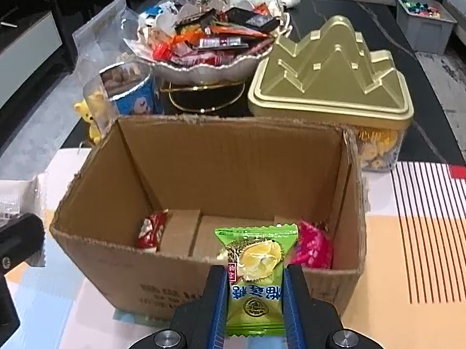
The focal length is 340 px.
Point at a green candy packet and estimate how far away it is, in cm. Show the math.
Location: (257, 250)
Edges: (256, 227), (262, 334)
Size in the image = √((262 - 256)² + (334 - 227)²) = 107 px
Real size ≈ 4.1 cm
Depth = focal length · real size / size in the image = 340 · 4.1 / 107 = 13.0 cm
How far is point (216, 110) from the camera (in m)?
0.574
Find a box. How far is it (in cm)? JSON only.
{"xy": [211, 170], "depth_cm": 35.6}
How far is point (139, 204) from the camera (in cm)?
38.5
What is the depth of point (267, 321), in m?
0.115
